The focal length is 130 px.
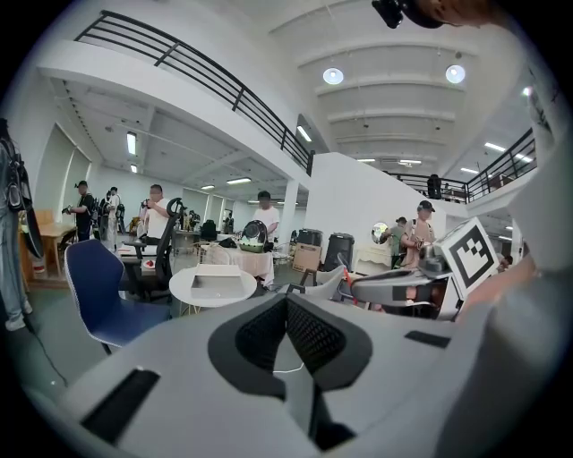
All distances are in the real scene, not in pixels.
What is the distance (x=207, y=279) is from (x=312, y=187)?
4.126 meters

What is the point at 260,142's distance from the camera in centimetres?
234.7

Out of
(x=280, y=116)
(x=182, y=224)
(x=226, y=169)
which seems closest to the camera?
(x=280, y=116)

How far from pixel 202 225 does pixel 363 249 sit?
5.442 metres

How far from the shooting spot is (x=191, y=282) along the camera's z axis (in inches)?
24.26

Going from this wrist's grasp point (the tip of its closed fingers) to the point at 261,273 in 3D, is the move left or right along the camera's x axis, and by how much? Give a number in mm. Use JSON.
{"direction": "left", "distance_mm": 306}

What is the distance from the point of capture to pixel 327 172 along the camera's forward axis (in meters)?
4.021

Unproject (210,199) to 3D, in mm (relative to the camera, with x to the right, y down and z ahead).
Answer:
(-3193, -1250, 5313)

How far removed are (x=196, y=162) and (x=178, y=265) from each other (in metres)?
2.984

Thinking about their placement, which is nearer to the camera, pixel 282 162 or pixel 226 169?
pixel 282 162

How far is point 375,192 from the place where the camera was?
3.294 metres

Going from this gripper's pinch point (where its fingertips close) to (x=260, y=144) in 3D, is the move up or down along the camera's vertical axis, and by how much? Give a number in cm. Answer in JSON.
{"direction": "up", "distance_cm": 171.4}

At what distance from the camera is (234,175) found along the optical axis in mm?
4406

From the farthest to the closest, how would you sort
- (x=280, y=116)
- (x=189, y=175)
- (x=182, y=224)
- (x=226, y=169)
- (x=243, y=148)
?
(x=189, y=175) > (x=226, y=169) > (x=182, y=224) > (x=280, y=116) > (x=243, y=148)

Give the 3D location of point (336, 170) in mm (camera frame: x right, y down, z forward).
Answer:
(1597, -1839, 3888)

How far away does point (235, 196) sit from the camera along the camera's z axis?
5.937 meters

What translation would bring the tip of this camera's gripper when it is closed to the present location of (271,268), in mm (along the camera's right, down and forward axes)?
(-188, 481, 1644)

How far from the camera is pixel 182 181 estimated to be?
182.16 inches

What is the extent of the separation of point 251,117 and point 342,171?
294.4 cm

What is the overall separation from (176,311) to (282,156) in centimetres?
334.1

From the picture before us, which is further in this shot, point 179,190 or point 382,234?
point 179,190

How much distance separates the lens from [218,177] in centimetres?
469.5

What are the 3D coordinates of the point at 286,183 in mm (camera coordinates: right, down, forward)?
(28, -1502, 4348)

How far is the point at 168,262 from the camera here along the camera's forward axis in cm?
97.0

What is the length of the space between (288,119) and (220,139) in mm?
2206

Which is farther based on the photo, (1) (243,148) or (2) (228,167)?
(2) (228,167)

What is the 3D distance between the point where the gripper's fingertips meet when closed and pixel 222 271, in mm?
698
